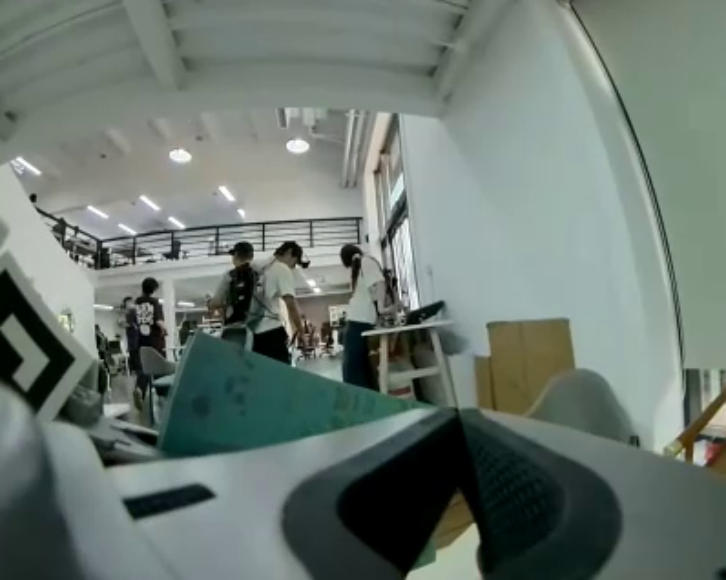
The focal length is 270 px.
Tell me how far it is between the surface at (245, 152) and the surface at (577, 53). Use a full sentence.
The distance separating the surface at (245, 152) and the surface at (577, 53) is roughly 7.52 meters.
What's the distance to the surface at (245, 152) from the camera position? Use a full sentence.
In this image, the depth of the surface at (245, 152) is roughly 6.67 meters.
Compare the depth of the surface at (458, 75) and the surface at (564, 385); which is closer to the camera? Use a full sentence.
Out of the surface at (458, 75) and the surface at (564, 385), closest to the camera is the surface at (564, 385).
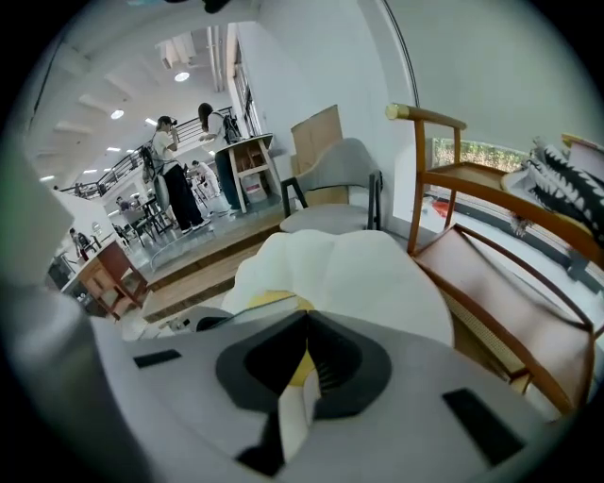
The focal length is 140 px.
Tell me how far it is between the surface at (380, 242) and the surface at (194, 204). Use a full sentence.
The distance separating the surface at (380, 242) and the surface at (194, 204) is roughly 2.05 meters.
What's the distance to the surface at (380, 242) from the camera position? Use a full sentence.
In this image, the depth of the surface at (380, 242) is roughly 0.35 meters.
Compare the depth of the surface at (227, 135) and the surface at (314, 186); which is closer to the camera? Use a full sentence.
Out of the surface at (227, 135) and the surface at (314, 186), closest to the camera is the surface at (314, 186).
